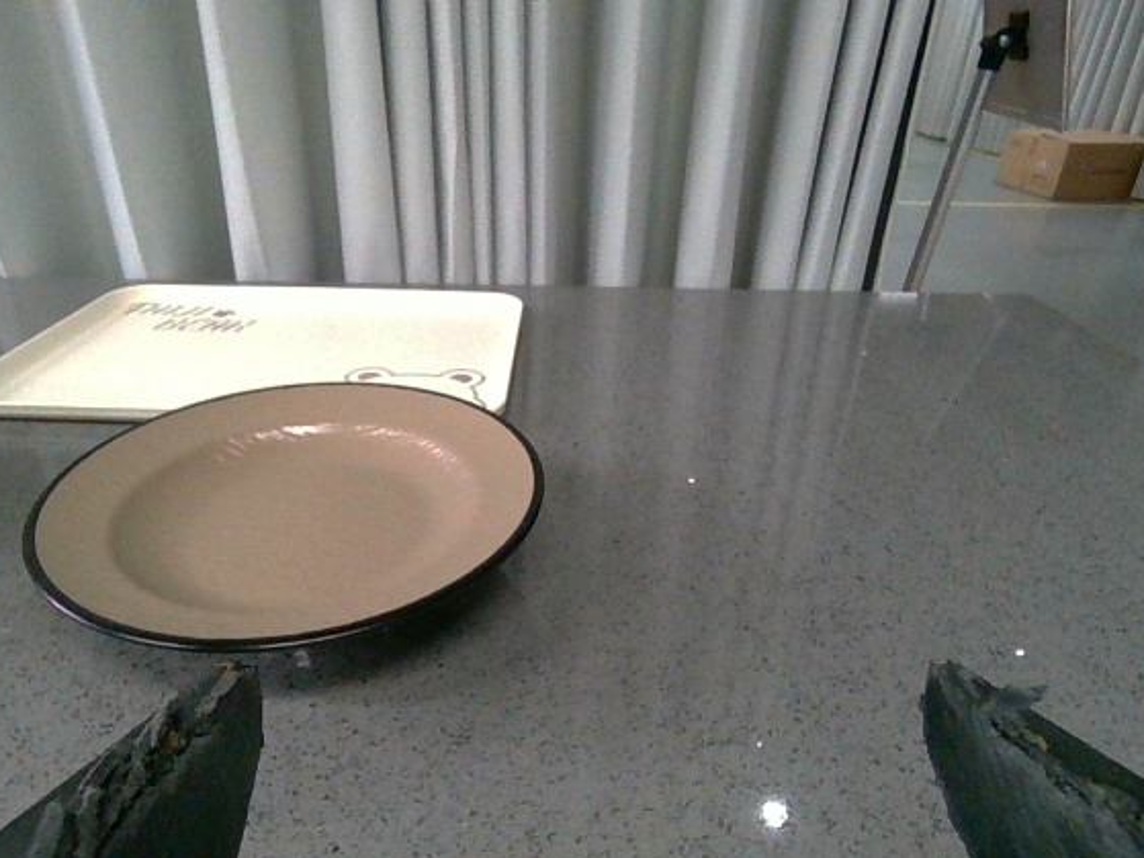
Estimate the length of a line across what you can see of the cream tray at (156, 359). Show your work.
True span ≈ 38.3 cm
Edge pixels: (5, 353), (514, 353)
Span in the image = 514 − 5 = 509 px
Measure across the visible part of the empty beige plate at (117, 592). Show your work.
True span ≈ 21.6 cm
Edge pixels: (22, 554), (544, 482)
Span in the image = √((544 − 22)² + (554 − 482)²) = 527 px
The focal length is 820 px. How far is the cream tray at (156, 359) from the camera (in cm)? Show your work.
Distance = focal length × true span ÷ span in the image = 820 × 38.3 ÷ 509 = 61.7 cm
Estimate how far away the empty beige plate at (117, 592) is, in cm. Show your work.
Distance = focal length × true span ÷ span in the image = 820 × 21.6 ÷ 527 = 33.6 cm
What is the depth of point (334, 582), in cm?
35.4
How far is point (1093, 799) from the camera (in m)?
0.074
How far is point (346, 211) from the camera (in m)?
0.783
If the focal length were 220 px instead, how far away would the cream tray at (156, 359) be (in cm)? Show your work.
Distance = focal length × true span ÷ span in the image = 220 × 38.3 ÷ 509 = 16.6 cm
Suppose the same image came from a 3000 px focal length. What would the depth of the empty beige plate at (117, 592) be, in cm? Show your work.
Distance = focal length × true span ÷ span in the image = 3000 × 21.6 ÷ 527 = 123.0 cm
